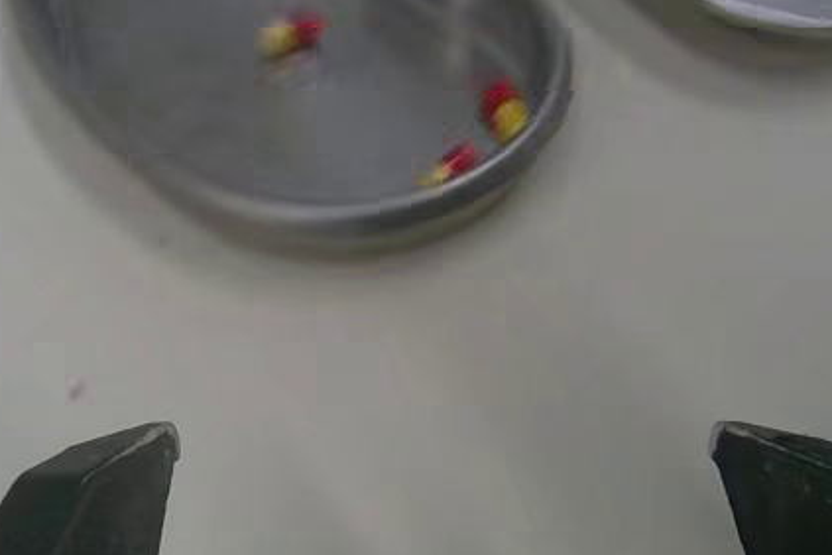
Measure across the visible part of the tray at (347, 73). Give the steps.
Real size ≈ 14.4 cm
Edges: (48, 73), (569, 73)
Size in the image = 569 − 48 = 521 px
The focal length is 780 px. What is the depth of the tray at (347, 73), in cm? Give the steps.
Depth = focal length × real size ÷ size in the image = 780 × 14.4 ÷ 521 = 21.6 cm
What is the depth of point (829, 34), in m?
0.22
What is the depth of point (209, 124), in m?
0.21
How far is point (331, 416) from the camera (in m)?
0.17
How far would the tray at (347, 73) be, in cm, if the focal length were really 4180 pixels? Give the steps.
Depth = focal length × real size ÷ size in the image = 4180 × 14.4 ÷ 521 = 115.5 cm
